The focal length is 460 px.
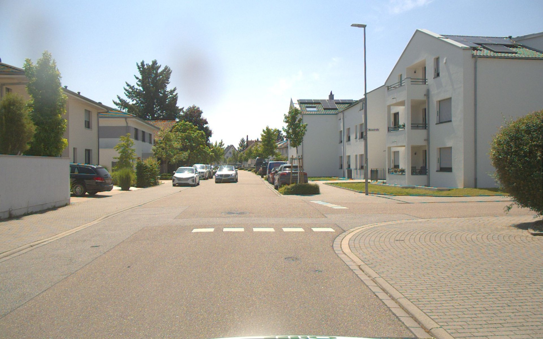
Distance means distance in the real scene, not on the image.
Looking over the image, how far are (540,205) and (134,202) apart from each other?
576 inches

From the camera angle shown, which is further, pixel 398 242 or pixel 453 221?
pixel 453 221

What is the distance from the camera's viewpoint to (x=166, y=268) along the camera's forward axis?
6.78 meters

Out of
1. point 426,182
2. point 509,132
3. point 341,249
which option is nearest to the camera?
point 341,249

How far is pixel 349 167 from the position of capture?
50.3 meters

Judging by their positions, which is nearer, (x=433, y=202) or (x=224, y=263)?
(x=224, y=263)

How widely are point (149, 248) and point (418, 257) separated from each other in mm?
4757

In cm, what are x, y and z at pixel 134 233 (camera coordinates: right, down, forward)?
(-320, 145, 1035)

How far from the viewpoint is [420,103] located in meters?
32.2

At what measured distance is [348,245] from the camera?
8.65 meters

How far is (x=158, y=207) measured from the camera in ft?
55.2

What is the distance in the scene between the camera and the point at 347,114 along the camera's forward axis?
49.9m

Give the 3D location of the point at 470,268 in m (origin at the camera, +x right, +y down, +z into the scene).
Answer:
(2.84, 1.41, 6.67)

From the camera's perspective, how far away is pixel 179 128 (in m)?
71.8

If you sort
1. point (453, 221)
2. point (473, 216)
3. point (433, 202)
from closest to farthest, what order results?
point (453, 221) < point (473, 216) < point (433, 202)

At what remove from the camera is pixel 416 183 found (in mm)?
30066

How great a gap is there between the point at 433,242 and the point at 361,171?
3611 centimetres

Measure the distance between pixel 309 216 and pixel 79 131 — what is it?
25.3 metres

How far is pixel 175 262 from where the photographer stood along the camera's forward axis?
7204 mm

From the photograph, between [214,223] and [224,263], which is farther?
[214,223]

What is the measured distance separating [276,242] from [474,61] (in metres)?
22.1

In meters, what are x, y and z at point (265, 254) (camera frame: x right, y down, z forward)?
(-0.19, 1.45, 7.92)

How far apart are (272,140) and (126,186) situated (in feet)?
74.2
